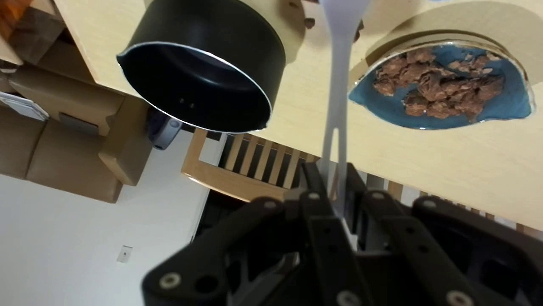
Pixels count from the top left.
How far off is the point at [287, 31] from whoever took this picture in centimeters?
Answer: 40.3 centimetres or so.
Is distance camera to the pale-rimmed blue dish near [384, 106] smaller than 30 centimetres?
Answer: No
How far do you reckon the point at [2, 237] is from the point at [287, 31] in centimeters?
Answer: About 269.3 centimetres, straight-line.
